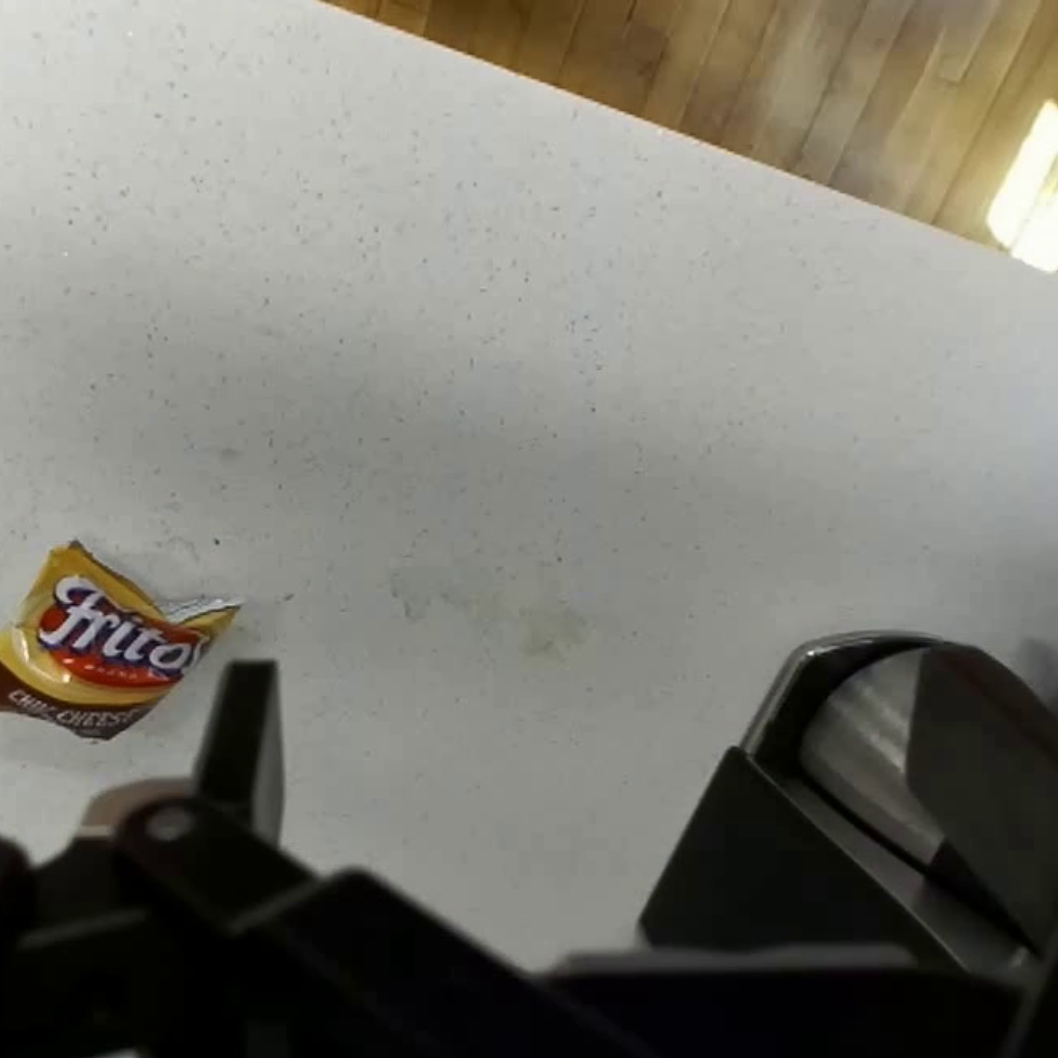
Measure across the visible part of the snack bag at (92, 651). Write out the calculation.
Actual size ≈ 9.5 cm
Edges: (24, 603), (160, 698)
Apparent size = sqrt((160 - 24)^2 + (698 - 603)^2) = 166 px
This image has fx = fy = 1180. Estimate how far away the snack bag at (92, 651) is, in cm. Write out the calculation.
Depth = focal length * actual size / apparent size = 1180 * 9.5 / 166 = 67.5 cm
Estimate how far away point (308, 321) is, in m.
0.61
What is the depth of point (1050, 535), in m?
0.77
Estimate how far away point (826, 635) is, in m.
0.77
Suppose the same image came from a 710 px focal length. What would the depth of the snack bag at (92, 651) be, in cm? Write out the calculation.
Depth = focal length * actual size / apparent size = 710 * 9.5 / 166 = 40.6 cm
